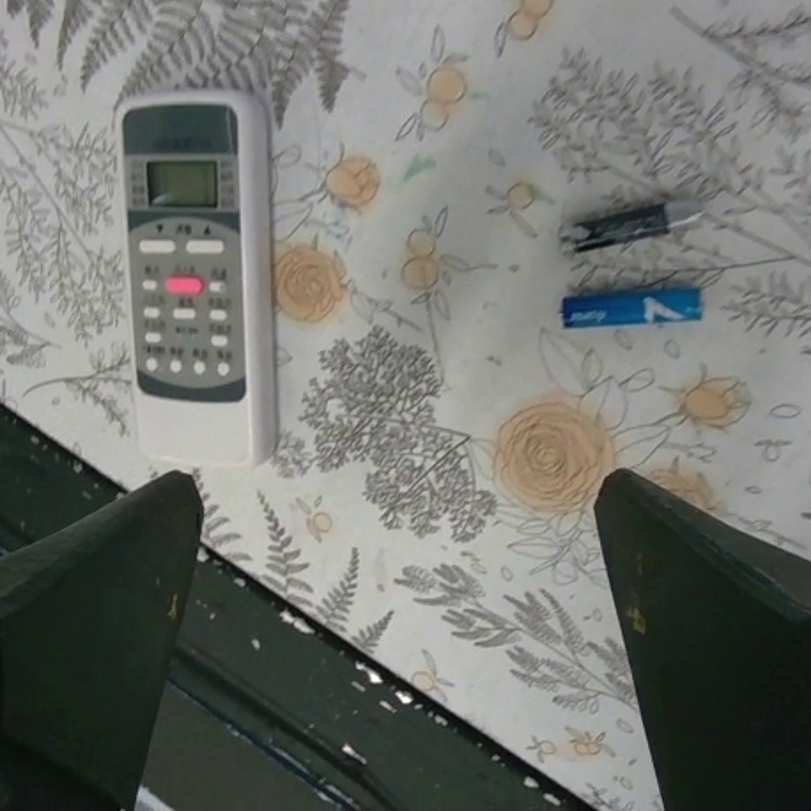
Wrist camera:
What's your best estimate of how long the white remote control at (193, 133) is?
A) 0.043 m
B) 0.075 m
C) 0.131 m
C
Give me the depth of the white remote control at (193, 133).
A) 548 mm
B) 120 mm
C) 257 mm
C
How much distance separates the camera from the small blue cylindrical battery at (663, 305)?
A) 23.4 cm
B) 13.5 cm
A
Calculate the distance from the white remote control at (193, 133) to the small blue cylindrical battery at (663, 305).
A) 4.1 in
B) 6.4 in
B
